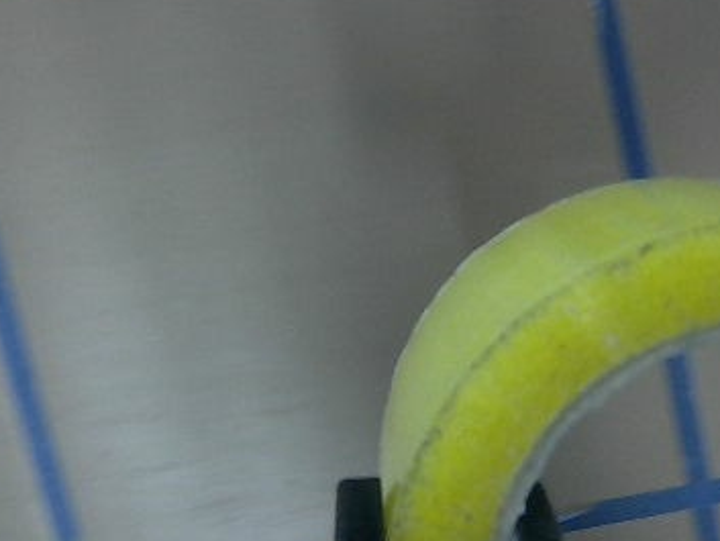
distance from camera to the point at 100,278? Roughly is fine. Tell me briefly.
In this image, the depth of the point at 100,278 is roughly 35 centimeters.
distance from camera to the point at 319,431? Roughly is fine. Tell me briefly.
In this image, the depth of the point at 319,431 is roughly 36 centimeters.
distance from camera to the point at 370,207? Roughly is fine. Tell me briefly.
In this image, the depth of the point at 370,207 is roughly 34 centimeters.
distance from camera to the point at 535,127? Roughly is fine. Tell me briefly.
In this image, the depth of the point at 535,127 is roughly 33 centimeters.
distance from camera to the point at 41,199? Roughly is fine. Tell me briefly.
In this image, the depth of the point at 41,199 is roughly 35 centimeters.
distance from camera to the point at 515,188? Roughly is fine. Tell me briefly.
In this image, the depth of the point at 515,188 is roughly 34 centimeters.
